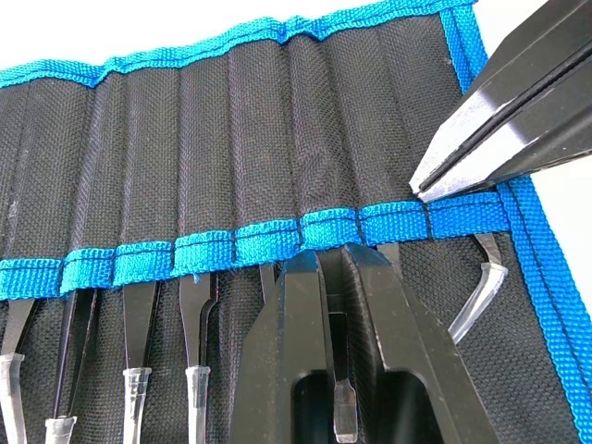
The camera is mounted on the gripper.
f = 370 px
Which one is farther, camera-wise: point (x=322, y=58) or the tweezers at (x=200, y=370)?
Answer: point (x=322, y=58)
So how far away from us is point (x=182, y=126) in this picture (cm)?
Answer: 12.6 cm
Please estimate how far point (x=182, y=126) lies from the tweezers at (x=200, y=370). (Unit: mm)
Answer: 80 mm
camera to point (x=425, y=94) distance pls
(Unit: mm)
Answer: 121 mm
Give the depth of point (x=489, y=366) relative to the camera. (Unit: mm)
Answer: 91 mm
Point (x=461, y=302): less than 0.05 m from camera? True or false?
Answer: false
